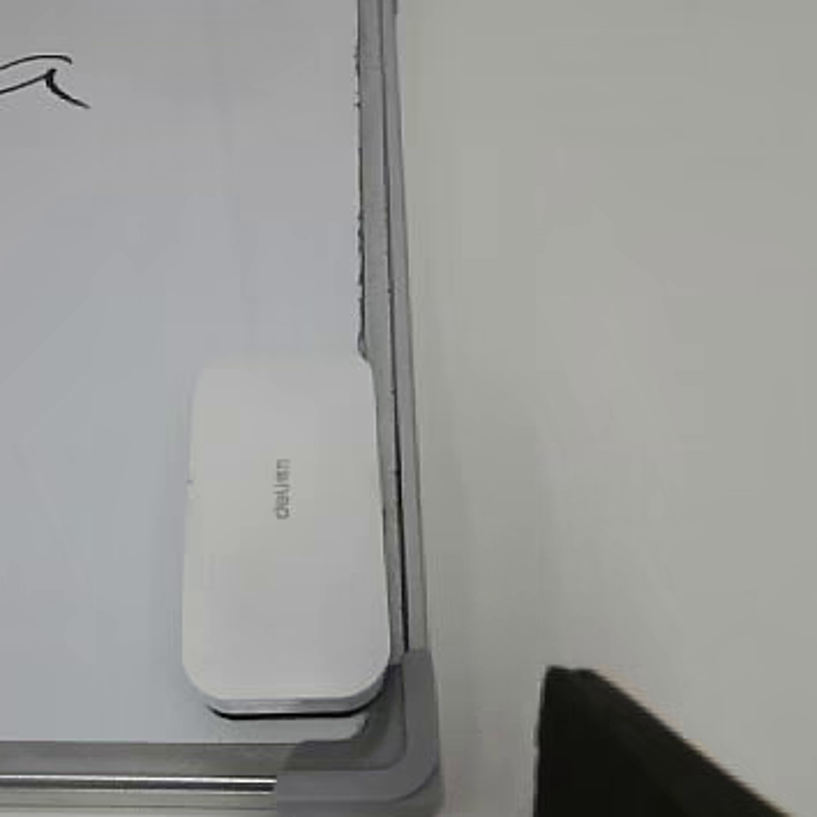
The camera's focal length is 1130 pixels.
A grasp on the white rounded-rectangular plastic eraser seen at <282, 536> requires a jaw opening of about 0.06 m.
The z-distance from the camera to the white rounded-rectangular plastic eraser seen at <282, 536> is 0.36 m.
